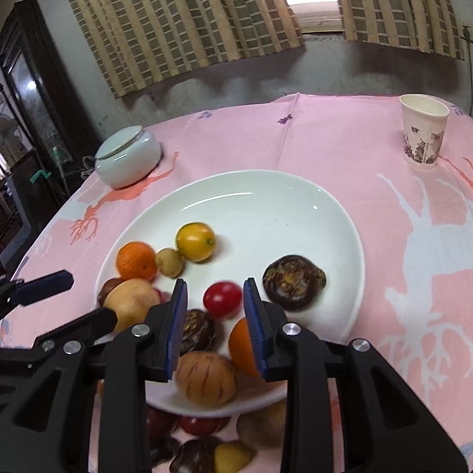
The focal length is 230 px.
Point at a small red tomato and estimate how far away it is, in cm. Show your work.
Pixel: (221, 299)
Edge pixels: (220, 281), (225, 319)
Size in pixels = √((225 − 220)² + (319 − 281)²) = 38 px
True size ≈ 3.1 cm
Depth = focal length × true size / size in pixels = 230 × 3.1 / 38 = 18.8 cm
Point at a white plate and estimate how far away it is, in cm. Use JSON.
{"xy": [258, 195], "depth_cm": 26.0}
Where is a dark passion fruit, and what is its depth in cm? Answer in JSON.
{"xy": [293, 277], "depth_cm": 16.0}
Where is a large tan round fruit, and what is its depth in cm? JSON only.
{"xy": [130, 303], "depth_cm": 14.8}
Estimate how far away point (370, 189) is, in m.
0.22
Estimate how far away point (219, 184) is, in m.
0.28
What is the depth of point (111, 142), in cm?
40.2
